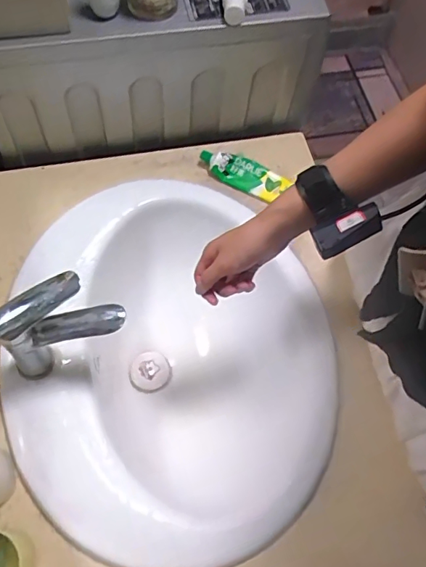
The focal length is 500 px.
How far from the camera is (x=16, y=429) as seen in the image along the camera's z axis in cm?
65.4

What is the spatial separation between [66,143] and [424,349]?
662 millimetres

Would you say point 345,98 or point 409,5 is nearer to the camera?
point 409,5

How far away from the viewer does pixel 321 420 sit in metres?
0.71

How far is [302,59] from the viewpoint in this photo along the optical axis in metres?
0.77

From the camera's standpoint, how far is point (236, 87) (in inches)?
31.33

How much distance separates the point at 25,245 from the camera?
0.78 meters

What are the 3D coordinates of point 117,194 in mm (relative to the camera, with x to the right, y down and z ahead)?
(-158, -147, 806)

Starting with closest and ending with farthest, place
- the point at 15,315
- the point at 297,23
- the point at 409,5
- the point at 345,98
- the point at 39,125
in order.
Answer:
the point at 15,315
the point at 297,23
the point at 39,125
the point at 409,5
the point at 345,98

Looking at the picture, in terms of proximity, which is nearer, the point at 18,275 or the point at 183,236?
the point at 18,275

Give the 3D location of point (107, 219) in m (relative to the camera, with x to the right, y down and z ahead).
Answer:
(-0.172, -0.105, 0.799)

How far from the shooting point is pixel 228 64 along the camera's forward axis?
74.7 cm

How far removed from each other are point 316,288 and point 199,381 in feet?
0.78

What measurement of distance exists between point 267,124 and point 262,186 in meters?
0.14

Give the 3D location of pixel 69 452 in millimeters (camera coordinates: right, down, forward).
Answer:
(-185, 217, 650)

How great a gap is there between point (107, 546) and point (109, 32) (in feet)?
2.19

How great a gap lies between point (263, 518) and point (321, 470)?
0.10 meters

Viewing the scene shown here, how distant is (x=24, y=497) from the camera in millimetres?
626

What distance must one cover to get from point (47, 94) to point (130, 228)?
24.5 cm

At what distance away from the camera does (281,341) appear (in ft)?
2.51

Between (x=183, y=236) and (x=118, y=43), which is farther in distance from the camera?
(x=183, y=236)

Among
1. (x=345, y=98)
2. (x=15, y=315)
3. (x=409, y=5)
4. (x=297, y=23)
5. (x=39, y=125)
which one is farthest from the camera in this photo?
(x=345, y=98)

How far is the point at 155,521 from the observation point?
0.62m
